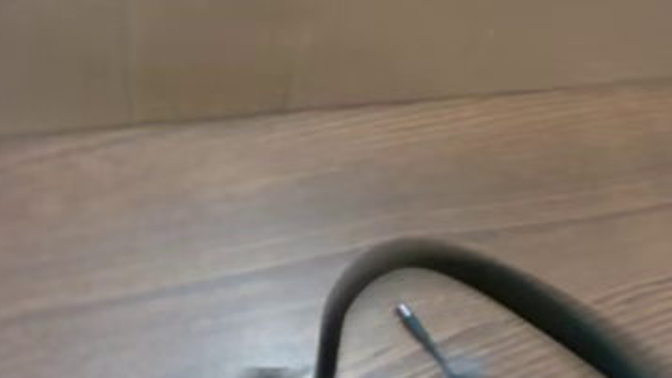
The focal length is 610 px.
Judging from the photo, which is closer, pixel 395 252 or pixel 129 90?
pixel 129 90

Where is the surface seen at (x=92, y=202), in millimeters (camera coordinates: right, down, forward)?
(-216, 12, 553)

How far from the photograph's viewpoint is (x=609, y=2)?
0.601 meters

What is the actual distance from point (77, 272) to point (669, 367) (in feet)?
1.876

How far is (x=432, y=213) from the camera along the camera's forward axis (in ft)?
2.032

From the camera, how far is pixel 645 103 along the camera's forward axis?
0.760 metres

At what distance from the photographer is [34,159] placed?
56.0cm

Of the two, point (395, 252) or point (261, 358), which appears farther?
point (395, 252)

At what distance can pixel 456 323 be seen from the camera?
570mm

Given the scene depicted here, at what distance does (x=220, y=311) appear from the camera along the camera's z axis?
53.1 cm

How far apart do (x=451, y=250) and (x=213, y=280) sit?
0.764ft

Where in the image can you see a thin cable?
(425, 339)

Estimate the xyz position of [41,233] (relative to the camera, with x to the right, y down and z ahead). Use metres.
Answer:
(-0.249, 0.038, 0.531)

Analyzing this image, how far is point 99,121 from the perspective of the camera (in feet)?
1.894

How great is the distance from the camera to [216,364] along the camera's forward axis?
0.510m

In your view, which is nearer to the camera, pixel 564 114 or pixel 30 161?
pixel 30 161

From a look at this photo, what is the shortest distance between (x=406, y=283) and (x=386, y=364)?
0.079 metres

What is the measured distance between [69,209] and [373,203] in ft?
0.913
